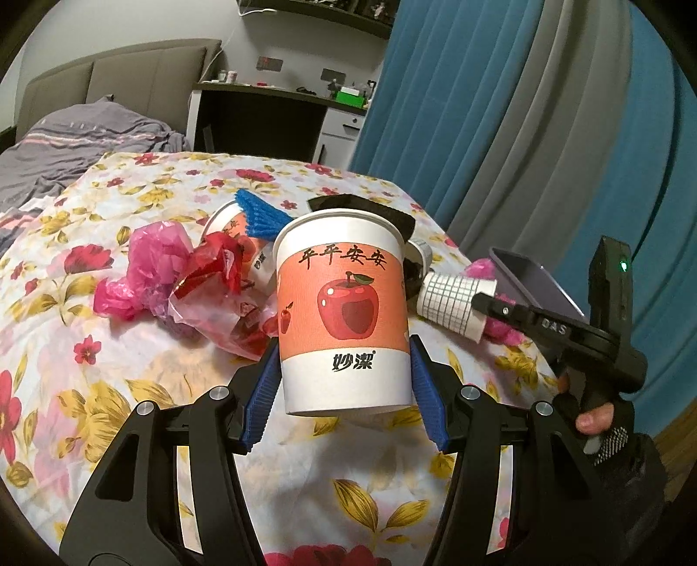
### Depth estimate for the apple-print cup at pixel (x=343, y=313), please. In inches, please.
Estimated at 3.7 inches.

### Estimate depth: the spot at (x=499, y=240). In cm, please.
It's about 57.4 centimeters away.

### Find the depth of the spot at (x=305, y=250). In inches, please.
Roughly 4.2 inches.

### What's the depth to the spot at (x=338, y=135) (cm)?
Estimated at 125.6 centimeters.

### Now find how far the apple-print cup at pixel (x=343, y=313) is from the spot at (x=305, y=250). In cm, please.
3.2 centimeters

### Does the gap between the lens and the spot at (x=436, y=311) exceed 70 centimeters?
No.

